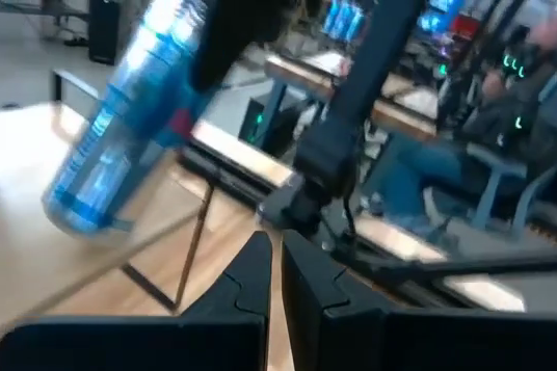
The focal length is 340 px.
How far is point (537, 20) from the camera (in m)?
1.341
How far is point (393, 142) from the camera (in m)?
1.640
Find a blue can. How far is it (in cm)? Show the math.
Position in the image: (152, 107)
Endpoints: (102, 98), (184, 143)
Size in the image = √((184 − 102)² + (143 − 98)²) = 94 px
True size ≈ 4.8 cm
Depth = focal length × true size ÷ size in the image = 340 × 4.8 ÷ 94 = 17.4 cm
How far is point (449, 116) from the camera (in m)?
1.486
